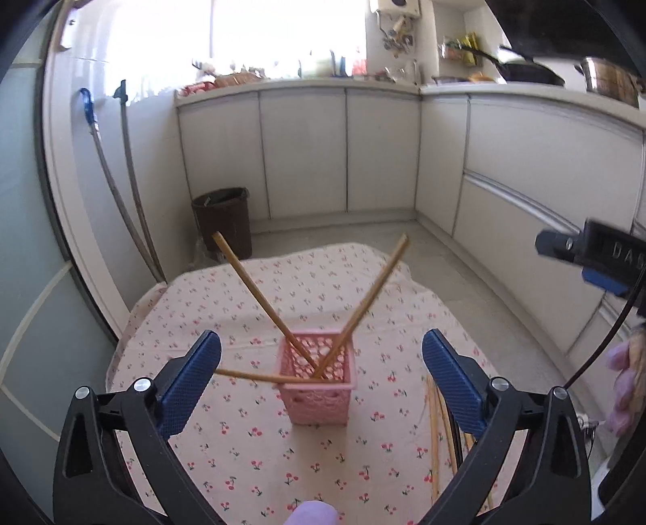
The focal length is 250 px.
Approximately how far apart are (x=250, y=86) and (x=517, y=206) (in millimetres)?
1151

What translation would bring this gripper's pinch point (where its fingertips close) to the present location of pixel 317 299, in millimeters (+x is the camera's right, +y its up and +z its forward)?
(-10, -30, 310)

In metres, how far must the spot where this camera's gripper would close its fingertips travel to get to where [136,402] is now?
0.098

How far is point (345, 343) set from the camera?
0.249 m

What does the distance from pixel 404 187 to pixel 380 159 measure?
8.28 inches

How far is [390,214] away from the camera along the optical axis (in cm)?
134.0

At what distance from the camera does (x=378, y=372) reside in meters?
0.316

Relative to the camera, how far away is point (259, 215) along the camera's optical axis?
3.995 feet

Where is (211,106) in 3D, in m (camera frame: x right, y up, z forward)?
(-0.505, 0.712, 0.884)

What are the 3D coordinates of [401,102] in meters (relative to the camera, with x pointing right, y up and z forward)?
(0.388, 0.797, 1.000)

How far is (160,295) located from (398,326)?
0.532m

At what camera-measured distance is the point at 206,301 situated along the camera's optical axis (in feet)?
1.468

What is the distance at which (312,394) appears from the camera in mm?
210

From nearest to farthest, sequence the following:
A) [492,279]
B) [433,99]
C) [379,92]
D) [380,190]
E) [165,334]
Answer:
1. [165,334]
2. [492,279]
3. [433,99]
4. [379,92]
5. [380,190]

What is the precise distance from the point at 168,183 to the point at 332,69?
1.149 m

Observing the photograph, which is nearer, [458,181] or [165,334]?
[165,334]

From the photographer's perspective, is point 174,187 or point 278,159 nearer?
point 174,187

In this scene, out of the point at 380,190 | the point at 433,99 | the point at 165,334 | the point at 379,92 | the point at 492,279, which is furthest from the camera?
the point at 380,190

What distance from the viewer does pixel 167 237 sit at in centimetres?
83.6

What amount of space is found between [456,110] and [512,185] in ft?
1.371

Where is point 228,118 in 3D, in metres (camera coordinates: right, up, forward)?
(-0.428, 0.658, 0.933)

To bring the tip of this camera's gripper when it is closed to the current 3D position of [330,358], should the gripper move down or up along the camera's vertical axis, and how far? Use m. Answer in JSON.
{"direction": "down", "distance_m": 0.065}

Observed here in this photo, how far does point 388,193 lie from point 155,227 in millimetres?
1115

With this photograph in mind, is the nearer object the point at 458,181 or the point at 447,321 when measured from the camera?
the point at 447,321

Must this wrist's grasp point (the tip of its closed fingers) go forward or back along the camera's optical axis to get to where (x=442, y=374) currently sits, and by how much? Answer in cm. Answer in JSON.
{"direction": "back", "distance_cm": 4.6}

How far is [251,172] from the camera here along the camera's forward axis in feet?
3.587

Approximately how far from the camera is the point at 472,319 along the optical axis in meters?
0.716
